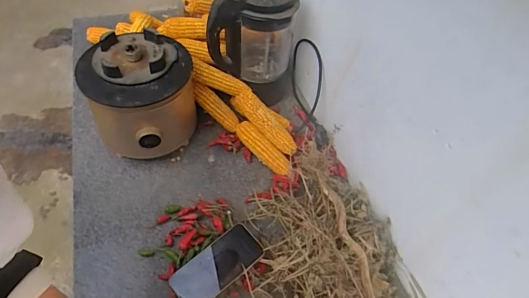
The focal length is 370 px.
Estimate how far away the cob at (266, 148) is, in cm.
80.7
